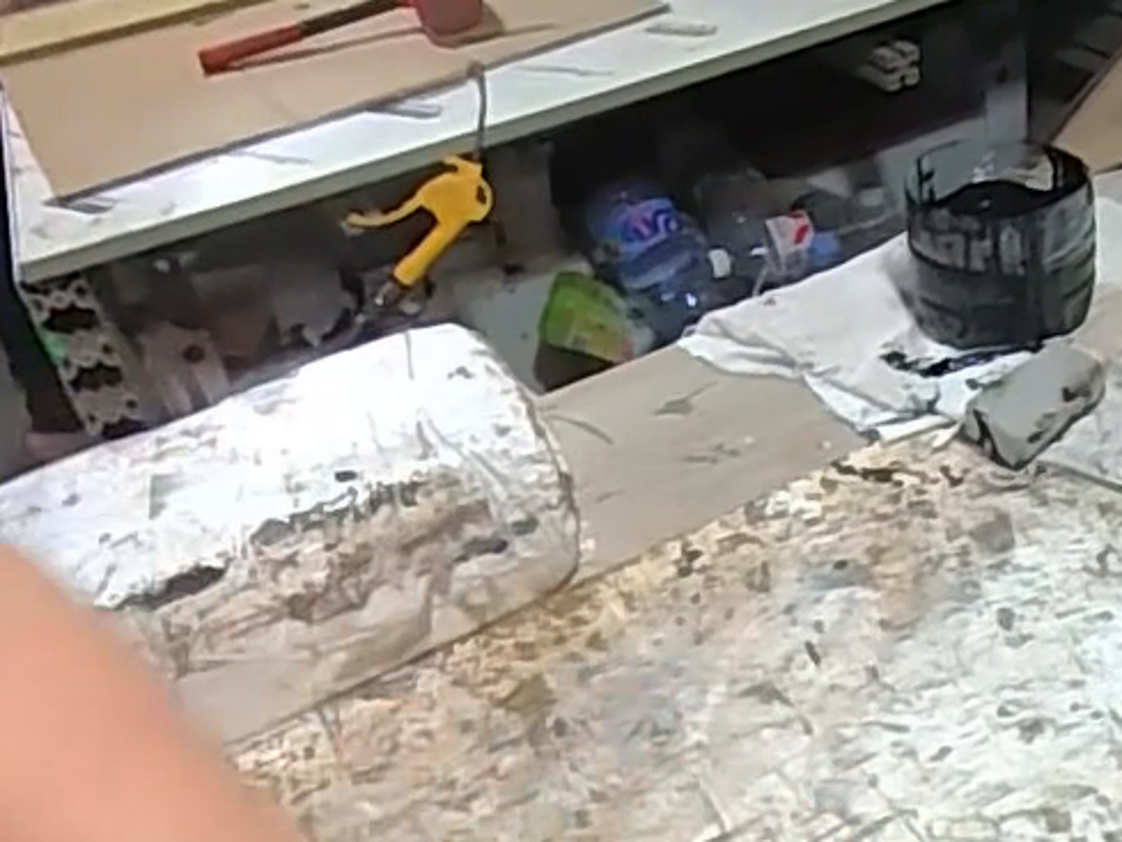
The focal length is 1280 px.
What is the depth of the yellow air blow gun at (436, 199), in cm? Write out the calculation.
Opposite edges: (389, 278), (492, 190)
True size: about 13.1 cm
Apparent size = sqrt((492 - 389)^2 + (278 - 190)^2) = 135 px
Depth = focal length * true size / apparent size = 1280 * 13.1 / 135 = 124.2 cm
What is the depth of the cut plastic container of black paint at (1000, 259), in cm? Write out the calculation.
Opposite edges: (1004, 144), (1003, 353)
True size: about 12.0 cm
Apparent size = sqrt((1004 - 1003)^2 + (353 - 144)^2) = 209 px
Depth = focal length * true size / apparent size = 1280 * 12.0 / 209 = 73.5 cm
